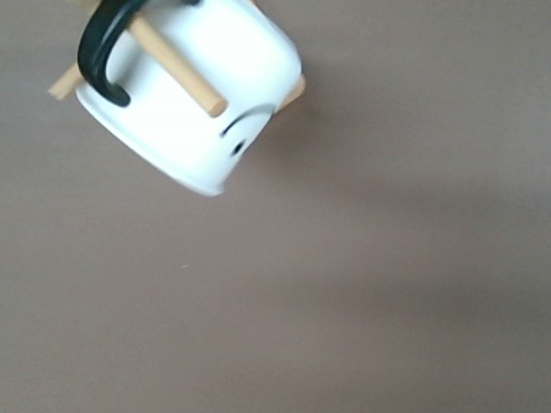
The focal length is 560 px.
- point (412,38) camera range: 0.552 m
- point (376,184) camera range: 0.566 m
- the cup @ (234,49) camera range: 0.265 m
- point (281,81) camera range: 0.289 m
